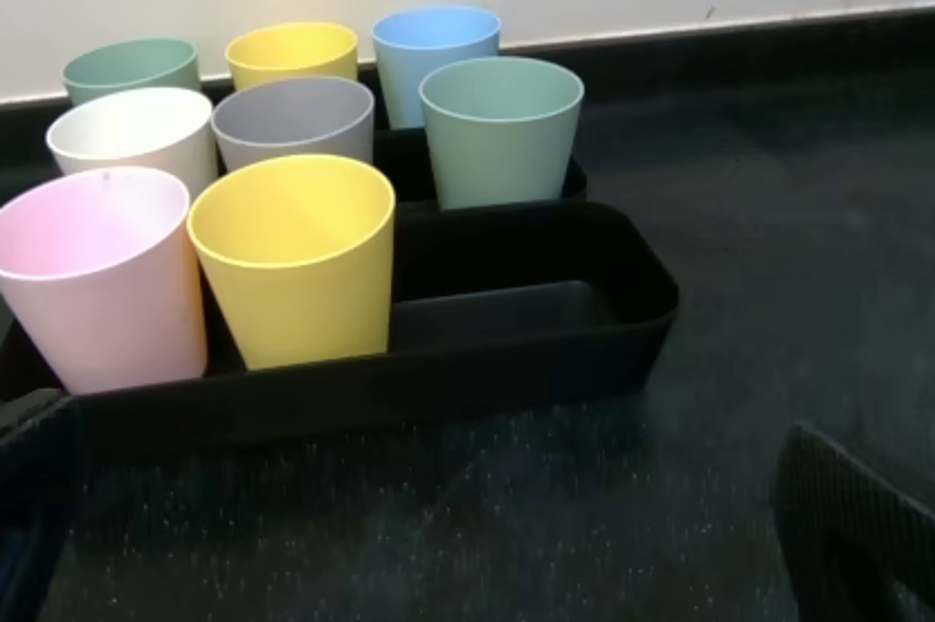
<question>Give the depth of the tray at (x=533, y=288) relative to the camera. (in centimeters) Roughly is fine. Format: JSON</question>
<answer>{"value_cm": 35}</answer>
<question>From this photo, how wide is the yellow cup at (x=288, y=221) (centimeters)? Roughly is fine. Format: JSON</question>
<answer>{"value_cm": 6}</answer>
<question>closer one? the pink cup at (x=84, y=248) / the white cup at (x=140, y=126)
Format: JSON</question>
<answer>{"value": "pink cup"}</answer>
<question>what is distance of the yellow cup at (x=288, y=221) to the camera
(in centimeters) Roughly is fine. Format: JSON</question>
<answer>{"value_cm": 30}</answer>
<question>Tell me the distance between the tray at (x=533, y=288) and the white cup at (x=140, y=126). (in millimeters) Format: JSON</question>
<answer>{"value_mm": 212}</answer>
